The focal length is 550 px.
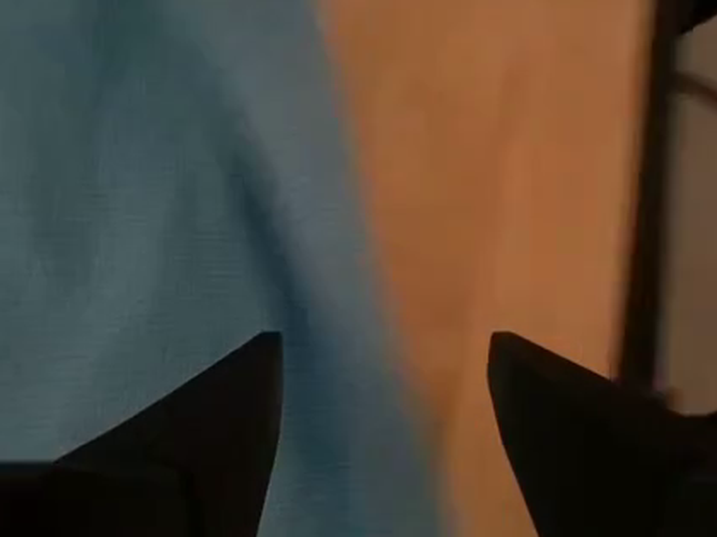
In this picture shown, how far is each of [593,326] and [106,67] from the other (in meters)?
0.17

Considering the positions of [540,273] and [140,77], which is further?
[540,273]

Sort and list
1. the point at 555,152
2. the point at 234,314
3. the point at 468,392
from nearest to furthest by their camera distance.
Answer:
the point at 234,314, the point at 468,392, the point at 555,152

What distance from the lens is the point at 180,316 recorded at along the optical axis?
0.452ft

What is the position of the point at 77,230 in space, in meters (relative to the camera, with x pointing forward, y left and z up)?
(0.132, 0.069, 0.009)

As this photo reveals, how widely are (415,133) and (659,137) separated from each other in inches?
4.33

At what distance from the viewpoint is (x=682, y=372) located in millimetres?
197

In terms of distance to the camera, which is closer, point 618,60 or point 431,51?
point 431,51

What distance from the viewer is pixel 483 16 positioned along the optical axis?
0.20 meters

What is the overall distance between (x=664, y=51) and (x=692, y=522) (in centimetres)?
23.0

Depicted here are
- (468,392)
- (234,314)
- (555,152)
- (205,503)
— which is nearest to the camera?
(205,503)

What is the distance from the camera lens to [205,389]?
7.6cm

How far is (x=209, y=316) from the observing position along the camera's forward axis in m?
0.14

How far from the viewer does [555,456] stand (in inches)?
3.21

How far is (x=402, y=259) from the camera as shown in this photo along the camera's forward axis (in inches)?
6.49

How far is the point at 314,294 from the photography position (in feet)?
0.50

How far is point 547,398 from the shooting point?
8.3 centimetres

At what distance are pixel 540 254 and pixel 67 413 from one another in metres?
0.15

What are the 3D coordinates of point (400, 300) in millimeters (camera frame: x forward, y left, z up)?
(162, -12, -9)

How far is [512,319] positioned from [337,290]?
0.194ft

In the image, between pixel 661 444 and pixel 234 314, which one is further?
pixel 234 314

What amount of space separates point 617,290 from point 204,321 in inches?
5.54

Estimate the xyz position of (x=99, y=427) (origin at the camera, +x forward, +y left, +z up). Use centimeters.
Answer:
(12.6, 6.0, -3.7)
